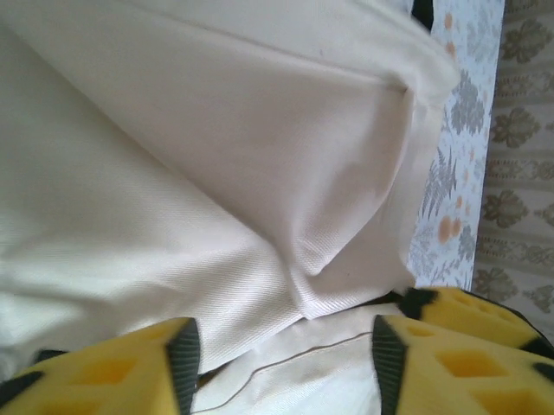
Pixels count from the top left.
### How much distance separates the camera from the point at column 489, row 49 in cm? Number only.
51.4

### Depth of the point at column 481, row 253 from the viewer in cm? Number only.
62.1

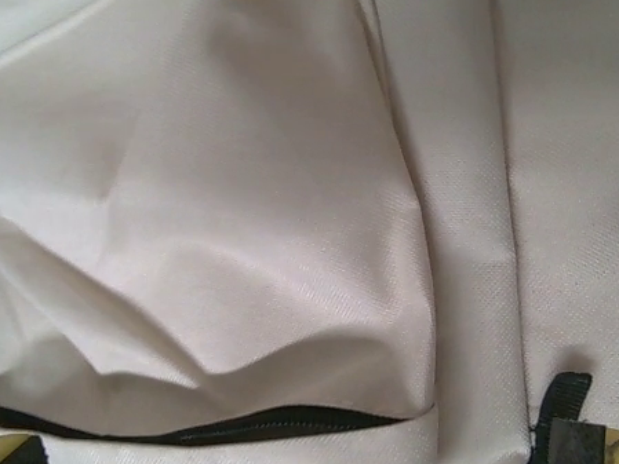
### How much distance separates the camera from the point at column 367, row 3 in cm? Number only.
15.6

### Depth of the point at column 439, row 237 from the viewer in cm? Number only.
15.7

